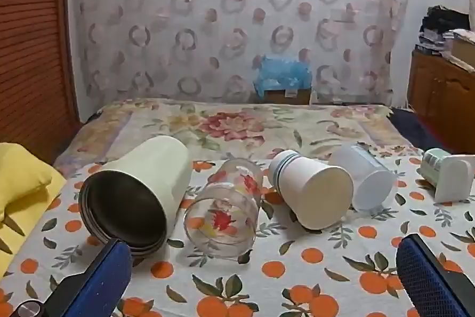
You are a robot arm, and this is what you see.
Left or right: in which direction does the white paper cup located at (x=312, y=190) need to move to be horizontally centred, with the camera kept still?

left

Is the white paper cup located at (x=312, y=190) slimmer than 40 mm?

no

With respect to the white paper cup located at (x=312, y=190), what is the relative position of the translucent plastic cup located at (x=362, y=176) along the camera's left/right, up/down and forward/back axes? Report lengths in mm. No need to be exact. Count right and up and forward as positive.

61, 9, 32

